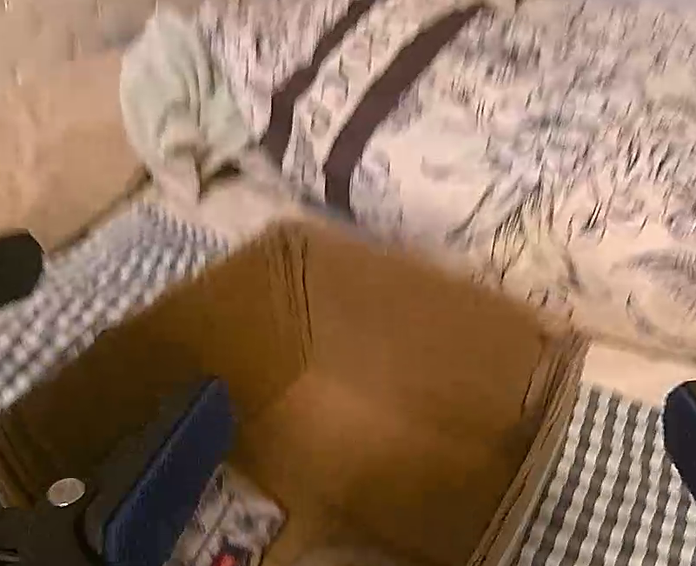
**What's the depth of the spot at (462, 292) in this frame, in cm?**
about 32.0 cm

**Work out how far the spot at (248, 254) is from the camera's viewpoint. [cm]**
about 35.8 cm

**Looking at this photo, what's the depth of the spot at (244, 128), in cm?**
about 65.5 cm

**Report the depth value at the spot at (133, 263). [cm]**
about 57.5 cm

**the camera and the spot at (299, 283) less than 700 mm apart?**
yes

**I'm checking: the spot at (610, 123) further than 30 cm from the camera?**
yes

